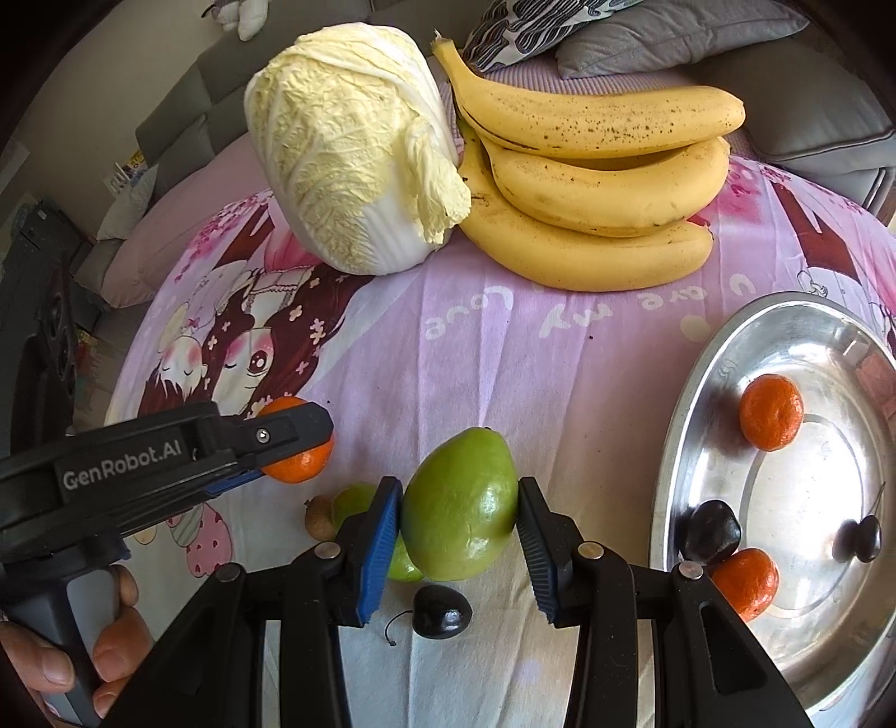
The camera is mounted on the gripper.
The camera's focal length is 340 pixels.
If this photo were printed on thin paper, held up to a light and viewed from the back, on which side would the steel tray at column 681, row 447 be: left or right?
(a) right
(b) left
(b) left
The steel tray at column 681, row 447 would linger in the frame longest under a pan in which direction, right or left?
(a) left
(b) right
(b) right
